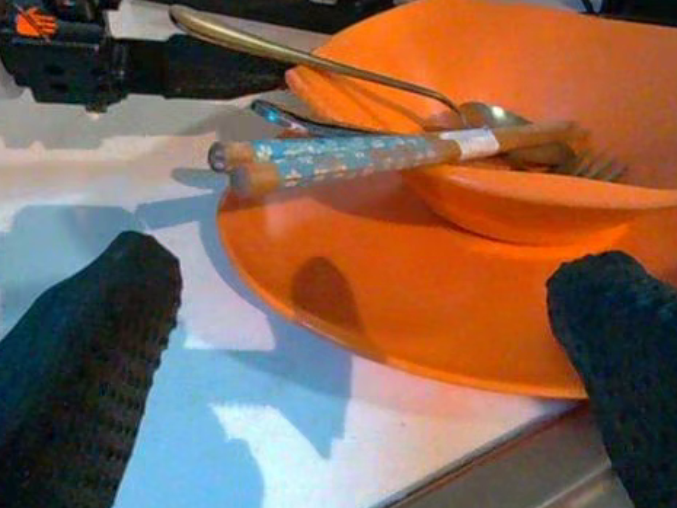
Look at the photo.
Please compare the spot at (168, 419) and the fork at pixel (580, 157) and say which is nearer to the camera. spot at (168, 419)
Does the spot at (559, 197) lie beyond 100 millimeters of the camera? yes
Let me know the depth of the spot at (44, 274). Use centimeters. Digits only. 22.7
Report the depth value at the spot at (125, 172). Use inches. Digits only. 11.2
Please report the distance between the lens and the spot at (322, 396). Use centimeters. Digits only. 18.3
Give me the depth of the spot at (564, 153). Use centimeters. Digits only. 24.6
